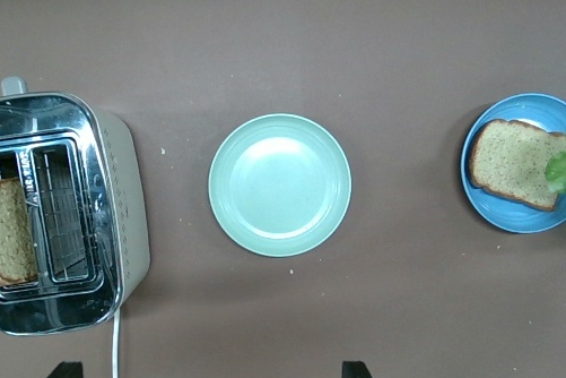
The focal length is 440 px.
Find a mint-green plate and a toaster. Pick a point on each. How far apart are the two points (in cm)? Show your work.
Mint-green plate: at (280, 185), depth ≈ 62.4 cm
Toaster: at (120, 202), depth ≈ 48.0 cm
Difference across the image ≈ 19.0 cm
Depth difference = 62.4 - 48.0 = 14.4 cm
Straight-line distance = √(difference across the image² + depth difference²) = √(19.0² + 14.4²) = 23.8 cm
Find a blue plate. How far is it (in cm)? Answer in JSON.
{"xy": [527, 221], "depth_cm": 63.0}
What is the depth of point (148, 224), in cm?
62.9
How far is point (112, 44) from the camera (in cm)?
60.9
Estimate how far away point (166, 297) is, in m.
0.639
